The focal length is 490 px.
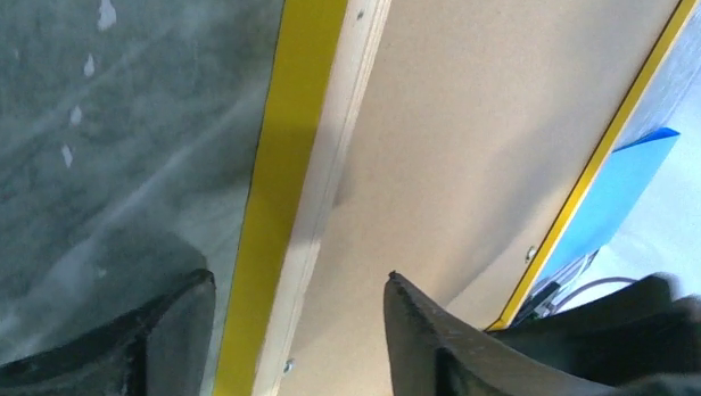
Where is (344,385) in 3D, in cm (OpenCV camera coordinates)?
(-0.4, 10.3, 26.4)

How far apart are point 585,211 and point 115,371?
0.546 meters

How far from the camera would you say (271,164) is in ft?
0.455

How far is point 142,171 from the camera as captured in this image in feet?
0.378

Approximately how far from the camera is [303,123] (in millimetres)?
129

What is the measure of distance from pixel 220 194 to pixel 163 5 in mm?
54

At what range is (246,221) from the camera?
15.0cm

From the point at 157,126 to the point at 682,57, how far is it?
53.7 cm

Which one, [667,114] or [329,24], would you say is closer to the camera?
[329,24]

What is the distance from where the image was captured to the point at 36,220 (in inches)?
3.99

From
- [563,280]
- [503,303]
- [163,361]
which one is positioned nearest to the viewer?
[163,361]

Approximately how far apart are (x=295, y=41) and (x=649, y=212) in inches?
30.07

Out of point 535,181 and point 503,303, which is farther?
point 503,303

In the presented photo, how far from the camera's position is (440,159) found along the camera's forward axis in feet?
0.698

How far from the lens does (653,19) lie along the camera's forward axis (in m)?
0.326

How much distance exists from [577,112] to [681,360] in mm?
153

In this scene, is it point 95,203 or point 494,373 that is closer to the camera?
point 494,373

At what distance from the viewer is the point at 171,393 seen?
0.102m

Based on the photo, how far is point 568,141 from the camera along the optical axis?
328 mm

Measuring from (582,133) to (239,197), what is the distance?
27.6 centimetres

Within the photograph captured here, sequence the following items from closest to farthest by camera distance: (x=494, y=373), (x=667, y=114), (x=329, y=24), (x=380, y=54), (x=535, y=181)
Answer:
1. (x=494, y=373)
2. (x=329, y=24)
3. (x=380, y=54)
4. (x=535, y=181)
5. (x=667, y=114)

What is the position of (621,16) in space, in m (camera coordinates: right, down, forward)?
(0.148, -0.099, 0.283)

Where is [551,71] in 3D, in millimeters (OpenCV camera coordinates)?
(99, -62, 252)
